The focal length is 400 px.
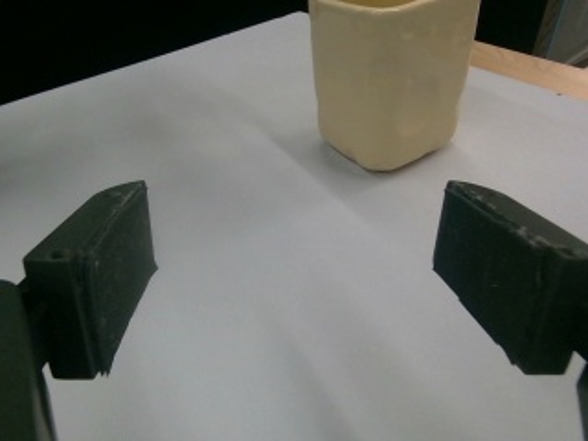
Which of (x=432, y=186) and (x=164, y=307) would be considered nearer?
(x=164, y=307)

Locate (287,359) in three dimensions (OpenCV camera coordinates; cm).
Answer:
(-0.3, 6.6, 18.9)

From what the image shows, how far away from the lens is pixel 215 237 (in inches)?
10.13

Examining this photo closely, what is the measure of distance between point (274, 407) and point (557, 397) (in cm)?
11.4

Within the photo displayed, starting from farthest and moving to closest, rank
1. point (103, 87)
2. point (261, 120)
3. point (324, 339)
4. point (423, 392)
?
point (103, 87) > point (261, 120) > point (324, 339) > point (423, 392)

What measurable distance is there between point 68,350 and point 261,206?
207 mm

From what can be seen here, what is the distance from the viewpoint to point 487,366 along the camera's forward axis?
0.177 meters

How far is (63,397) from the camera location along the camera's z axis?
0.185 meters

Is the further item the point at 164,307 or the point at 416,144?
the point at 416,144

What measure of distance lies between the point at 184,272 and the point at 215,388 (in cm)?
7.8

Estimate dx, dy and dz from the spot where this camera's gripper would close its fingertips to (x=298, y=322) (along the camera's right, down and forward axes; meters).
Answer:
(-0.001, 0.045, 0.091)

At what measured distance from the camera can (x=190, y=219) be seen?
0.898 ft

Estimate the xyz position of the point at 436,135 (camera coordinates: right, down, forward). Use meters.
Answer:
(0.098, -0.059, 0.282)

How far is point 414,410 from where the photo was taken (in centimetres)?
16.6

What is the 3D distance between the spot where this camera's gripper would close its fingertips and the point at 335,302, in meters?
0.107

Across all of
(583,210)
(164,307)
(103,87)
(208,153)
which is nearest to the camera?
(164,307)

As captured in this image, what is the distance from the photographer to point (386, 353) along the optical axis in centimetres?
18.7

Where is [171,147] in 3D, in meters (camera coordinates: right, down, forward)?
(-0.108, -0.064, 0.348)

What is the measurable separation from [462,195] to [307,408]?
12.1 centimetres

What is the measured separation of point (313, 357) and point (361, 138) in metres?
0.150

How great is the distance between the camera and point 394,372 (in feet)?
0.588

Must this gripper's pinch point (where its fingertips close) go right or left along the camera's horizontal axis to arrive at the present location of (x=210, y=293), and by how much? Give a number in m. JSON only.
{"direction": "left", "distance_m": 0.050}

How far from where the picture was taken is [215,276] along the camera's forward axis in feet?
0.763

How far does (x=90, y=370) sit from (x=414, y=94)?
0.762ft

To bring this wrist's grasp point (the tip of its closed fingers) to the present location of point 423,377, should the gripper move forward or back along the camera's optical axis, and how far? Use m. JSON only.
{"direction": "forward", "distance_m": 0.063}

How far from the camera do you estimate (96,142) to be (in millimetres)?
370

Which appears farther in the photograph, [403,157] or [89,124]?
[89,124]
